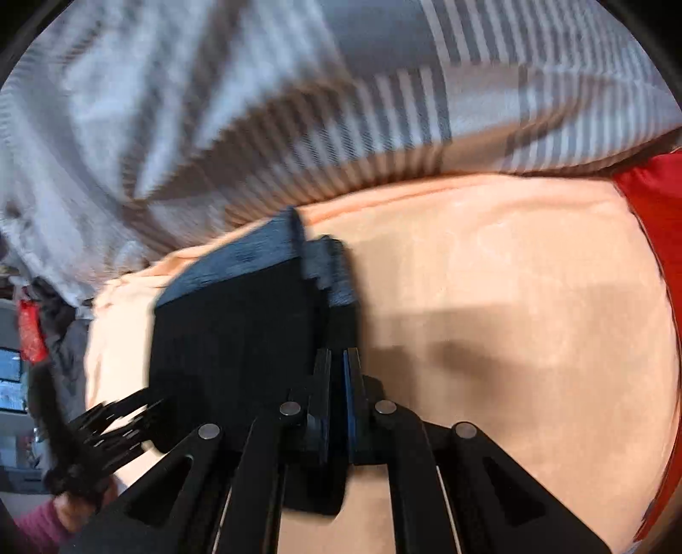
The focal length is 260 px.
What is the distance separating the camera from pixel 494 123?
13.0 cm

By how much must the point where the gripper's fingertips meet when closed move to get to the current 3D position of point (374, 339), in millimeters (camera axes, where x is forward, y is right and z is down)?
(68, 29, 1)

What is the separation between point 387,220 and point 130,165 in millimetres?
253

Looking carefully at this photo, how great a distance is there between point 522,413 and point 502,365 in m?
0.041

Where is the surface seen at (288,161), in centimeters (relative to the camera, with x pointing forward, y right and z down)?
(18.7, -3.7, -10.2)

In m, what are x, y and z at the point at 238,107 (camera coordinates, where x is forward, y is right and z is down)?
(0.129, -0.063, -0.118)

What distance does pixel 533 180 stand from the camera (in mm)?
164

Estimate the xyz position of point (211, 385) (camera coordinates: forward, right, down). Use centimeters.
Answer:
(17.9, -9.7, 7.4)

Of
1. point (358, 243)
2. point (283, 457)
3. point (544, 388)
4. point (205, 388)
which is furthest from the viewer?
point (358, 243)

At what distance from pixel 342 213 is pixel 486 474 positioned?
0.748ft

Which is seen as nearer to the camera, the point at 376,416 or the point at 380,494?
the point at 376,416

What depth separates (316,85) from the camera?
0.401 ft

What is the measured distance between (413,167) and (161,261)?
35.5cm

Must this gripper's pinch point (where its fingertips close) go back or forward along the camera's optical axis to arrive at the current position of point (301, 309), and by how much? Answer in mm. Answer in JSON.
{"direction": "forward", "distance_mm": 23}

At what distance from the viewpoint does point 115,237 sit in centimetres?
27.9

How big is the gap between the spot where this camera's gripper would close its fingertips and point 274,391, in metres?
0.048

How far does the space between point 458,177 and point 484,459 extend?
21.2 centimetres

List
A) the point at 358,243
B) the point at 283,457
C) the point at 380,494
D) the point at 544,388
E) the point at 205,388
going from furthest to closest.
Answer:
the point at 358,243 > the point at 205,388 > the point at 380,494 > the point at 544,388 > the point at 283,457

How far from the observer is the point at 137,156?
0.540ft

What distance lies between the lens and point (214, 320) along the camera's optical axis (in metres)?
0.186

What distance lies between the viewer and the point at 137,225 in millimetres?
262

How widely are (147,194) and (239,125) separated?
0.145 metres

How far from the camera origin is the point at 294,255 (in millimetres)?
157

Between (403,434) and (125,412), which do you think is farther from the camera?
(125,412)

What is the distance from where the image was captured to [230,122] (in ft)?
0.462

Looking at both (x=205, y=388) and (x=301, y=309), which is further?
(x=205, y=388)

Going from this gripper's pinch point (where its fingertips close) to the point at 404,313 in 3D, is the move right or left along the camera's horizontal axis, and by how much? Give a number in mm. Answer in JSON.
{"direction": "right", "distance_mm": 51}
